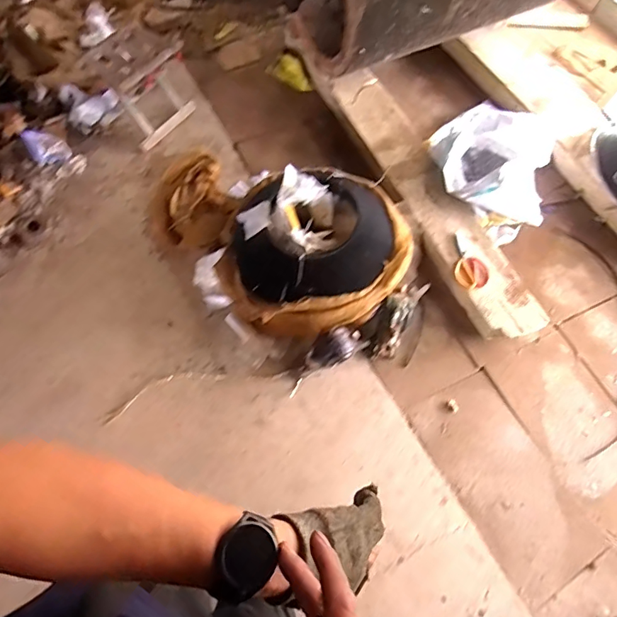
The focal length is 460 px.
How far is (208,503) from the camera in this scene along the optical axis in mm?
353

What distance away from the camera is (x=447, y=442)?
1333 millimetres

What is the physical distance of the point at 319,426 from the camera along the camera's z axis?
1.320 meters

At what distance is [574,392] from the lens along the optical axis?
4.543 ft

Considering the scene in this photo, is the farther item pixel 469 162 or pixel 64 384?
pixel 469 162

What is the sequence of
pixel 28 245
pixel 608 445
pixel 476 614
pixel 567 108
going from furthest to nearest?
1. pixel 567 108
2. pixel 28 245
3. pixel 608 445
4. pixel 476 614

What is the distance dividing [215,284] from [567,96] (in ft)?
4.886

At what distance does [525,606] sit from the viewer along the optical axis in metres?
1.160

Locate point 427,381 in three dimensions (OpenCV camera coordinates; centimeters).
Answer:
(36.4, 22.3, 139.8)

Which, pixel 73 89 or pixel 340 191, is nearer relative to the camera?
pixel 340 191

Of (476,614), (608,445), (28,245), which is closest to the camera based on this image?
(476,614)

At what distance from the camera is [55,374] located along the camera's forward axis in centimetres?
134.9

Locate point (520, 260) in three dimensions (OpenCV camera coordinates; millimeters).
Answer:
(727, -163, 1561)

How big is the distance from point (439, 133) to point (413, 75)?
13.00 inches

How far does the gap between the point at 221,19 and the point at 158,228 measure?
1071mm

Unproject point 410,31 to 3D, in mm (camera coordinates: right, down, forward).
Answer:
(345, -936, 1540)

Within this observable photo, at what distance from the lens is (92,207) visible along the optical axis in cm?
159.6

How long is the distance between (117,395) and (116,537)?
1.116 m

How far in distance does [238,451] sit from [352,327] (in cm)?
49.2

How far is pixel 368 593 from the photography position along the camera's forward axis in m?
1.152

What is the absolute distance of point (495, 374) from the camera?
1.400 m

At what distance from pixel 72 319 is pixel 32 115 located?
0.858m

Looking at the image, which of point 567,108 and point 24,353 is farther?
point 567,108
